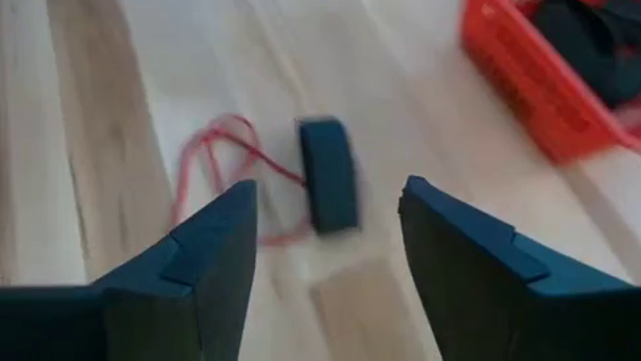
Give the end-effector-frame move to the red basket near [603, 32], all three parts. Right: 14.8 cm, then up: 2.3 cm, then forward: 12.5 cm
